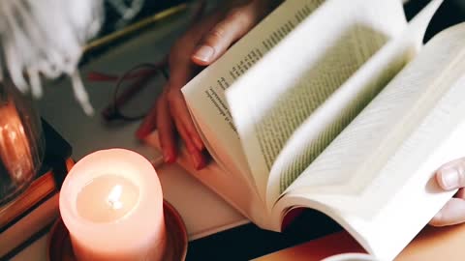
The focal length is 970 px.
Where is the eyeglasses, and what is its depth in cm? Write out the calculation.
Position in the image: (136, 92)
Endpoints: (108, 121), (166, 62)
Size in the image = √((166 - 108)² + (121 - 62)²) = 83 px
Real size ≈ 6.5 cm
Depth = focal length × real size / size in the image = 970 × 6.5 / 83 = 76.0 cm
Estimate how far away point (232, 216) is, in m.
0.698
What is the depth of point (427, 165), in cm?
63.1
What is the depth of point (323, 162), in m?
0.636
